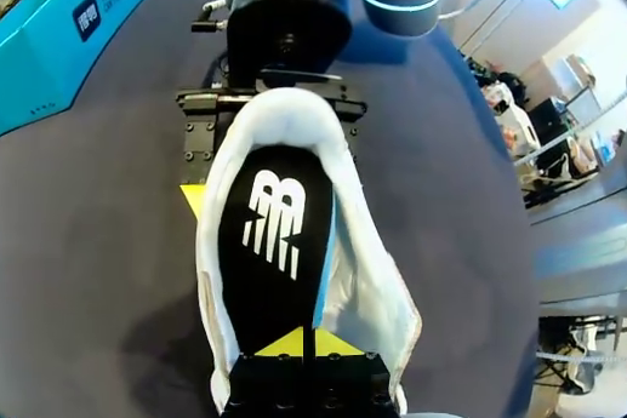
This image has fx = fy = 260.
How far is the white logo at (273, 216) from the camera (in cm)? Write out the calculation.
True span ≈ 4.0 cm
Endpoints: (269, 261), (278, 178)
Apparent span = √((278 − 269)² + (261 − 178)²) = 83 px
Depth = focal length × true span / apparent span = 260 × 4.0 / 83 = 12.5 cm
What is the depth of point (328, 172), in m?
0.124
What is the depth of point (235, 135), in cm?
10.4
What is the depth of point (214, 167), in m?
0.112
